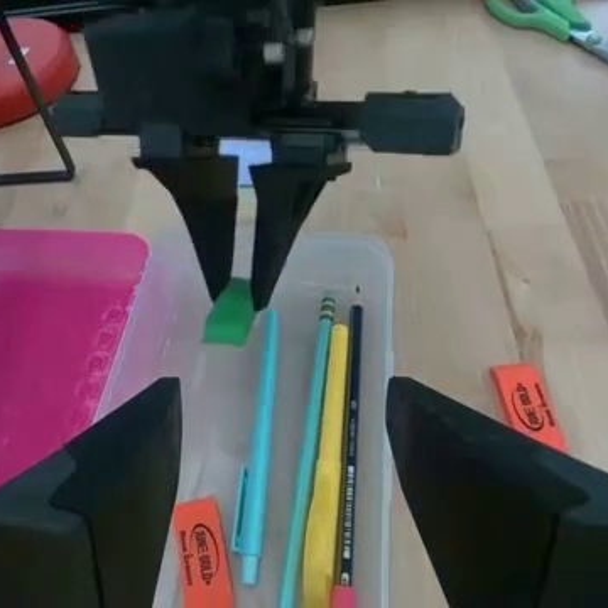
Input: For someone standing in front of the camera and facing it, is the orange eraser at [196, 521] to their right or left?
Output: Right
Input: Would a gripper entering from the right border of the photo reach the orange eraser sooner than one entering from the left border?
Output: No
